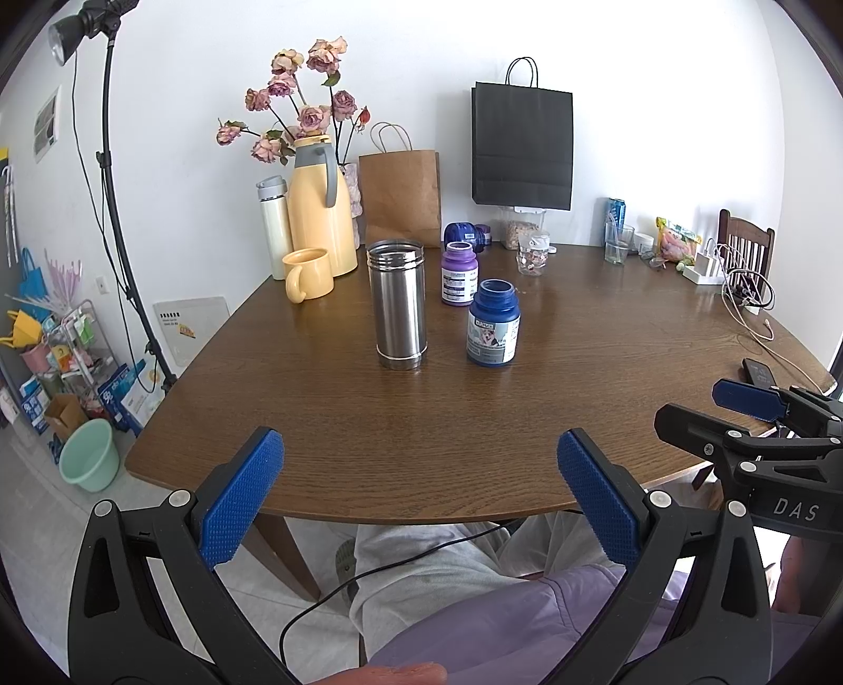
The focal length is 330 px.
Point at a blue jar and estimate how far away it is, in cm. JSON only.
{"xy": [492, 324], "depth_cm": 36.6}
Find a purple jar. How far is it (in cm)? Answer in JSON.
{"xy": [459, 274], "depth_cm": 51.4}
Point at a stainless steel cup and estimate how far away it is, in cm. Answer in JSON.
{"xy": [398, 303], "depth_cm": 36.0}
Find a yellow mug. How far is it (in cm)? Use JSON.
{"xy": [308, 274], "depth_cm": 55.7}
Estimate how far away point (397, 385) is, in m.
0.38
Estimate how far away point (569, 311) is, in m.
0.52
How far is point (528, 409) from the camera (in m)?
0.34
